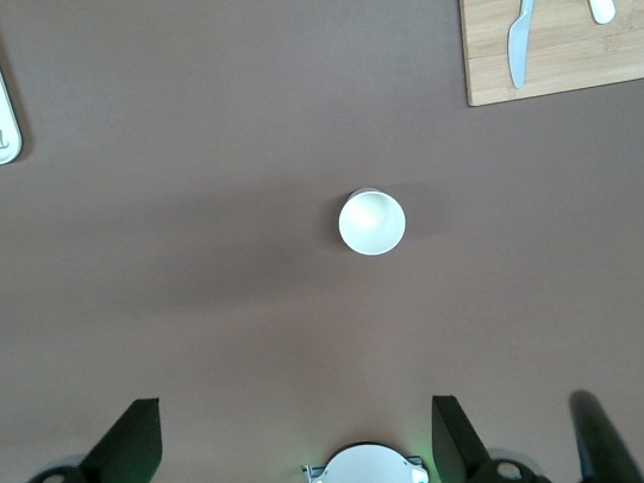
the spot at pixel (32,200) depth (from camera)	62 cm
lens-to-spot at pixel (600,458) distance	14 cm
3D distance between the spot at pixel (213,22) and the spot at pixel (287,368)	48 cm
